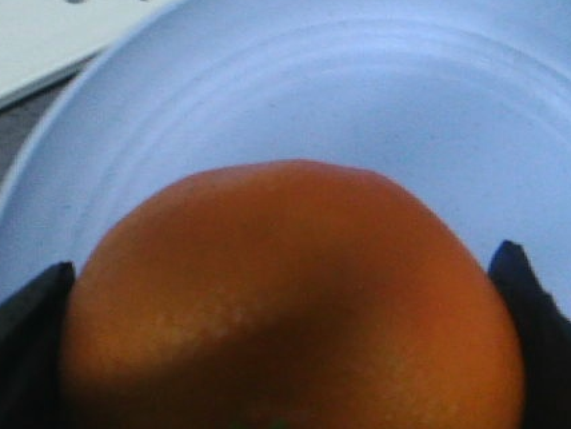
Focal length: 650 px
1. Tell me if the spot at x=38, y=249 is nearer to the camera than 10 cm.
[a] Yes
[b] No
[b]
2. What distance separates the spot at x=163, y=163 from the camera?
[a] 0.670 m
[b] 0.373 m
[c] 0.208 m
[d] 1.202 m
[c]
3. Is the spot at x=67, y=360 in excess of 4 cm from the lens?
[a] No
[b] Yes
[b]
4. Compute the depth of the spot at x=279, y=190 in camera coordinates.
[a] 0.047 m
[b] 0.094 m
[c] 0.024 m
[b]
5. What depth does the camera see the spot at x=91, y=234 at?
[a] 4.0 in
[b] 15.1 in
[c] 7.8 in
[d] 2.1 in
[c]
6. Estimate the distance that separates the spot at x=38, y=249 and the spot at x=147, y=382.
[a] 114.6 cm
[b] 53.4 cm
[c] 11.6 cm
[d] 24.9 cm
[c]
